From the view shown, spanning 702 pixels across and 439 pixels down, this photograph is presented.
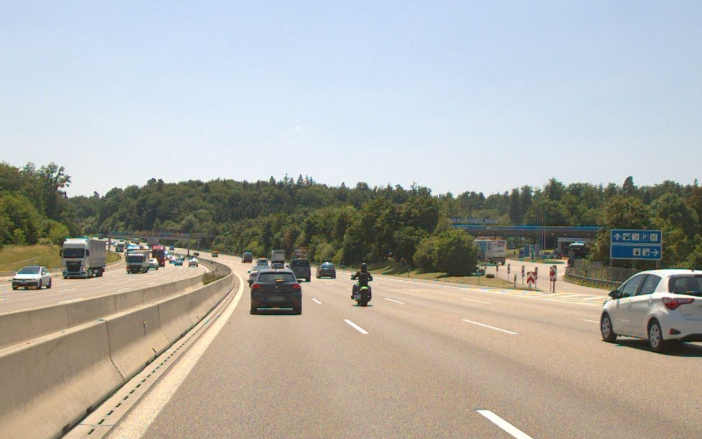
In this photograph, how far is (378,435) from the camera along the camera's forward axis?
350 inches

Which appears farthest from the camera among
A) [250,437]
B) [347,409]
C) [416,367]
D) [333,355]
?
[333,355]

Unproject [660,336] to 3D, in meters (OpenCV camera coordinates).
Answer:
(5.75, 2.09, 18.14)

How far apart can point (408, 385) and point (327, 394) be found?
138 cm

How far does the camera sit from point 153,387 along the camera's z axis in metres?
11.8

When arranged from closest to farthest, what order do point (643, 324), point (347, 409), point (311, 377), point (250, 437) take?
1. point (250, 437)
2. point (347, 409)
3. point (311, 377)
4. point (643, 324)

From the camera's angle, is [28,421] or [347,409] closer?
[28,421]

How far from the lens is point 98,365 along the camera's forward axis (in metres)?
11.1

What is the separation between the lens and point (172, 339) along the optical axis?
18.3m

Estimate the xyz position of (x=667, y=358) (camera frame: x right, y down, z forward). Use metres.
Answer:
(5.37, 2.25, 16.53)

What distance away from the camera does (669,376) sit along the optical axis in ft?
45.2

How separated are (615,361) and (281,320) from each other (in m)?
12.6

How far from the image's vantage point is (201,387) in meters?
11.9

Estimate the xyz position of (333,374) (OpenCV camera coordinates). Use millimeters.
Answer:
(-252, 2107, 13549)

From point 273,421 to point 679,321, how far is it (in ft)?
33.8

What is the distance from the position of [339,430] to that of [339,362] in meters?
6.40

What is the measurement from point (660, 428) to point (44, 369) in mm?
5857

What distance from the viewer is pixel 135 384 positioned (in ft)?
39.7

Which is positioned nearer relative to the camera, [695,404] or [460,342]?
[695,404]

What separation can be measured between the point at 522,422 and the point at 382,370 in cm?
468

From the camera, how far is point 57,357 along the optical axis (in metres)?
9.03

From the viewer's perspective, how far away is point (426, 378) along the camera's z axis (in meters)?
13.2
